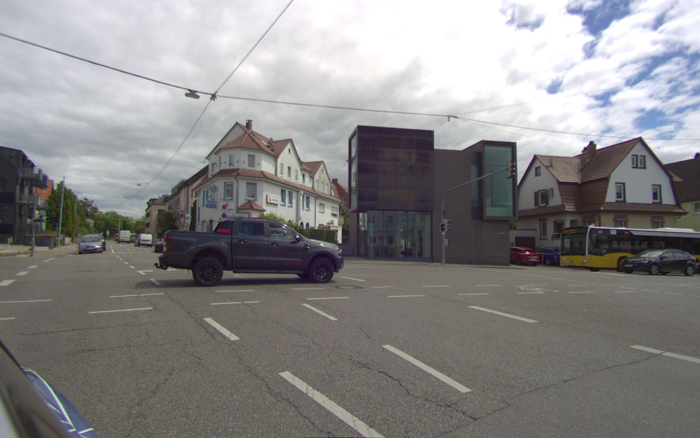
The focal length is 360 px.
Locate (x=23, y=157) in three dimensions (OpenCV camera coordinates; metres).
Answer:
(-34.58, -6.35, 39.19)

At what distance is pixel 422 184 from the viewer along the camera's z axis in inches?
1097

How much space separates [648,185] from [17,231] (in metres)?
62.4

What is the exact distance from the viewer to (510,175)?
2090 cm

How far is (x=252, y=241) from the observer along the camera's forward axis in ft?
32.9

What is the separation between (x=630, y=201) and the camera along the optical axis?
1216 inches

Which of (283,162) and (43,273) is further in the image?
(283,162)

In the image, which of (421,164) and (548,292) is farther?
(421,164)

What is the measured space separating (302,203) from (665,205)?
3602cm

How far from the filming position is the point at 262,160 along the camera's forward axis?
124 ft

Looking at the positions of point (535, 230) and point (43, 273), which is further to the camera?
point (535, 230)

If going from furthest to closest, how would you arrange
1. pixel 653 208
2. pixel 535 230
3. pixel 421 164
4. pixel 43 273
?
1. pixel 535 230
2. pixel 653 208
3. pixel 421 164
4. pixel 43 273

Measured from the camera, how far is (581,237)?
24116 millimetres

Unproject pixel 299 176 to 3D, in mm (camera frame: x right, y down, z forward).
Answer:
(-5594, -5006, 45416)

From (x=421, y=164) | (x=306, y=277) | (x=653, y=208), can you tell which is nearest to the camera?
(x=306, y=277)

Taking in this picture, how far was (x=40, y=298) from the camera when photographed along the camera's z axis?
25.3 feet

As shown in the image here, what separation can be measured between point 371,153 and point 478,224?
10.2 meters

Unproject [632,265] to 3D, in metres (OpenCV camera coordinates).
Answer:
(16.68, 2.69, 21.06)

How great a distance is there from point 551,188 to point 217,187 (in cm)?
3242

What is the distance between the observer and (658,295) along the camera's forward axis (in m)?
10.9

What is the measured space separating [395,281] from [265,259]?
14.6 feet

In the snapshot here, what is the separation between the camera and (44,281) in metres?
10.5

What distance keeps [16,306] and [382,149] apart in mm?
23343
